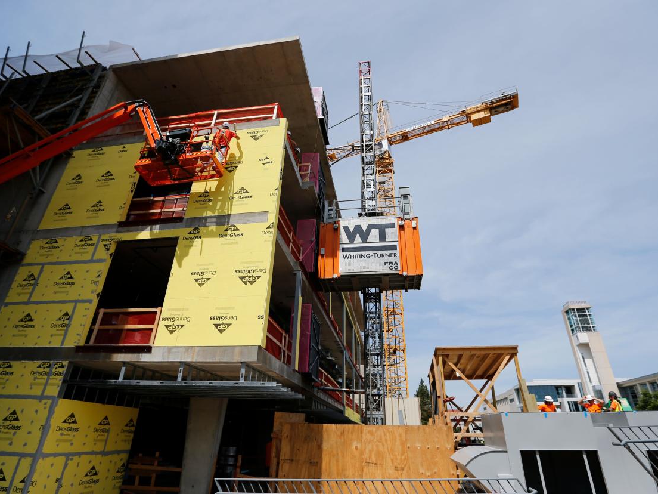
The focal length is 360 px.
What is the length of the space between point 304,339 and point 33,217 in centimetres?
1105

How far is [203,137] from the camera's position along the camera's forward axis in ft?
39.2

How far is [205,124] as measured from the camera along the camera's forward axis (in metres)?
14.9

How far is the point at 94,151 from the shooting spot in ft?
48.3

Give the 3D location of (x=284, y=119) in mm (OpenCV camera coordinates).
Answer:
(-1711, -4836, 13773)

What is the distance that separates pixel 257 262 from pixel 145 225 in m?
4.50

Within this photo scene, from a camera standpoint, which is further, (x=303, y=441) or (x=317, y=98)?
(x=317, y=98)

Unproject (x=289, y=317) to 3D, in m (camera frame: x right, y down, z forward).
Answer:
(-2.42, 4.31, 22.14)

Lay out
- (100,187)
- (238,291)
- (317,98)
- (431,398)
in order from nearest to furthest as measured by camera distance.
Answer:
(238,291), (100,187), (431,398), (317,98)

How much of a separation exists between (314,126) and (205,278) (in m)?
11.9

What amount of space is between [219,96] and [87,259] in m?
10.7

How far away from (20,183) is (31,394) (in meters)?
8.66

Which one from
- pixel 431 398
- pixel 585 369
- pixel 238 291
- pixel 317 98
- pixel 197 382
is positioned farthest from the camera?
pixel 585 369

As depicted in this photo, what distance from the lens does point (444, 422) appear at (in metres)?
13.0

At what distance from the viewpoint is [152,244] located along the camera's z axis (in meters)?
13.1

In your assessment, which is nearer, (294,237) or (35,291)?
(35,291)

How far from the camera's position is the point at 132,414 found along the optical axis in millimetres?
11993

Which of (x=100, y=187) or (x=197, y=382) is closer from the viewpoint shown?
(x=197, y=382)

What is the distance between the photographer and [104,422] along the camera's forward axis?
35.5ft

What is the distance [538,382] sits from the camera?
76480 millimetres

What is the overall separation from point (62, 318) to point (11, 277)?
3.04 meters

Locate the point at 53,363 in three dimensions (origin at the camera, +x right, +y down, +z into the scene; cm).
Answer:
(-782, 331, 1034)

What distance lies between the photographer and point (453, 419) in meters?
14.6
